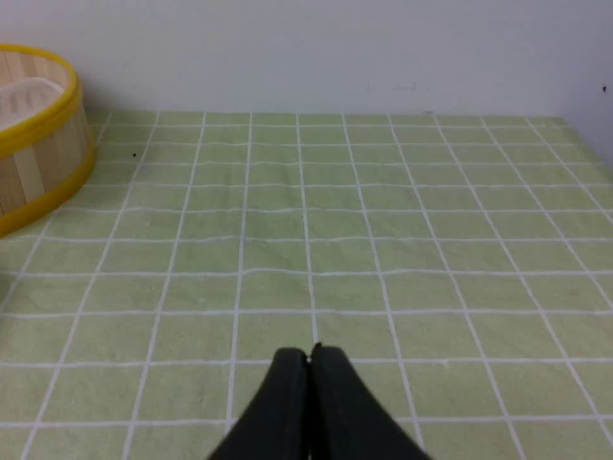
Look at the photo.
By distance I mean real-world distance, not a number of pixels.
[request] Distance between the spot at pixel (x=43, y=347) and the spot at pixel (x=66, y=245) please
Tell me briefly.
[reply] Close to 0.099 m.
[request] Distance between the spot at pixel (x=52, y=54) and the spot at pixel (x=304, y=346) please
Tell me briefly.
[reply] Close to 0.377 m.
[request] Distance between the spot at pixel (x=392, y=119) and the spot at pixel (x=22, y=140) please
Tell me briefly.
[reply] Close to 0.355 m.
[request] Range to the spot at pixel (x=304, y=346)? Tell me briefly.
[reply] I'd say 0.334 m.
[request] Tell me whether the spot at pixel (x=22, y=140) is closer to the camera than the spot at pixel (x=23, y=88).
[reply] Yes.
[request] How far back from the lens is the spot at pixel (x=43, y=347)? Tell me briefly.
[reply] About 0.325 m.
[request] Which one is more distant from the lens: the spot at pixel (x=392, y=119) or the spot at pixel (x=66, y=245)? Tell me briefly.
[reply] The spot at pixel (x=392, y=119) is more distant.
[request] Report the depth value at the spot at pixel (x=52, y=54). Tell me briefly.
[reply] Close to 0.528 m.
